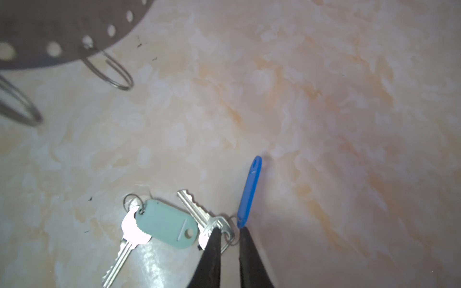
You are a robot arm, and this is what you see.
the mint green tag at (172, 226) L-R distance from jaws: Left by 1.7 in.
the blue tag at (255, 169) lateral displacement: Right by 0.7 in.
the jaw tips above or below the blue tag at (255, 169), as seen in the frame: Below.
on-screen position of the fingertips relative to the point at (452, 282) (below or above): Above.
